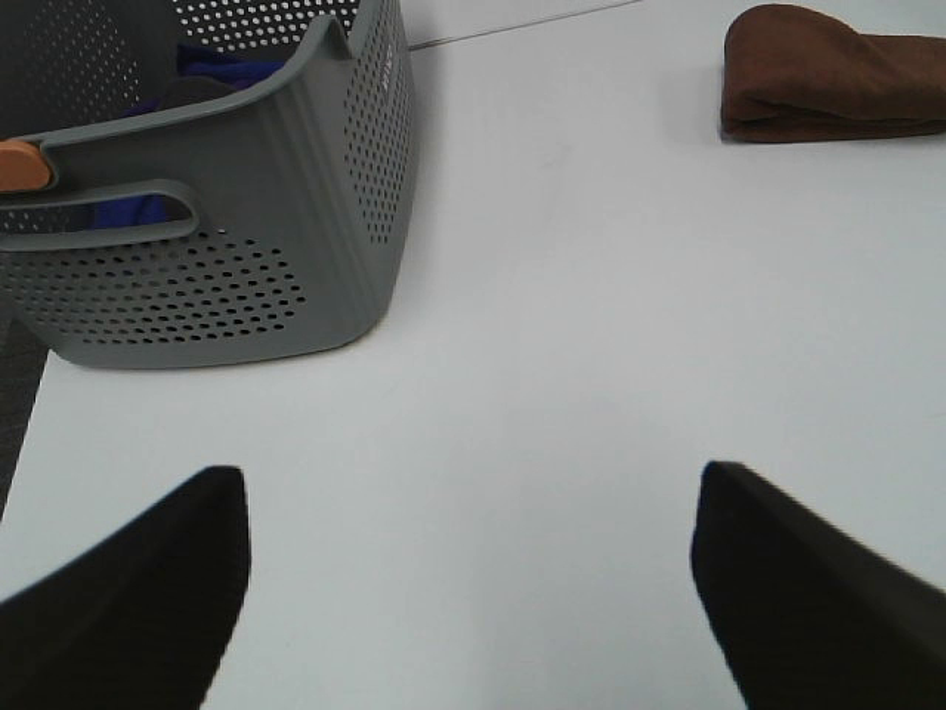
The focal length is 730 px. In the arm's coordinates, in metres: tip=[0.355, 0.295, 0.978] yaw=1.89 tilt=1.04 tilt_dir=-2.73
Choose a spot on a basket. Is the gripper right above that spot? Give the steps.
Basket: at (283, 222)
Spot straight below the gripper: below the image
Gap right in the image ~ -0.115 m
Gap up in the image ~ 0.226 m
Image right, in the arm's axes = (cos(yaw), sin(yaw)) = (cos(1.89), sin(1.89)) = (-0.314, 0.949)
Image up, in the arm's axes = (-sin(yaw), cos(yaw)) = (-0.949, -0.314)
Move = gap right * image right + gap up * image up = -0.115 * (-0.314, 0.949) + 0.226 * (-0.949, -0.314) = (-0.178, -0.180) m
Target = tip + move = (0.355, 0.295) + (-0.178, -0.180) = (0.177, 0.115) m
Length of the move = sqrt((-0.178)**2 + (-0.180)**2) = 0.253 m
Lined up (within 0.02 m)? 0.253 >= 0.02, so no
